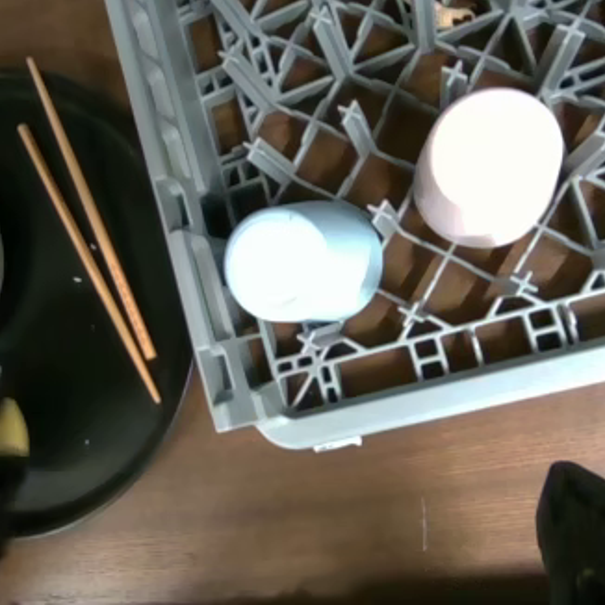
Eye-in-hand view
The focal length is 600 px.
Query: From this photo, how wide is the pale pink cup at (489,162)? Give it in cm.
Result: 6.0 centimetres
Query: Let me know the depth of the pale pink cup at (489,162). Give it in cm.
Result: 27.1 centimetres
